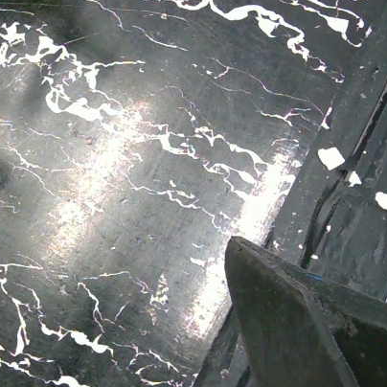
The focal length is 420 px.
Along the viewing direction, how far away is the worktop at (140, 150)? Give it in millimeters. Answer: 343mm.
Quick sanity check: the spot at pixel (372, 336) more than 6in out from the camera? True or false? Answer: False.
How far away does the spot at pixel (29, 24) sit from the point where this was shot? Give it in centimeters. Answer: 34.9cm.
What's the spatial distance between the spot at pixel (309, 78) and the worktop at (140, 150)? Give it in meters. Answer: 0.160m.
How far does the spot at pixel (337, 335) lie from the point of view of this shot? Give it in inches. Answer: 3.3in.
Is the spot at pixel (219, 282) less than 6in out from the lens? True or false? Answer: False.
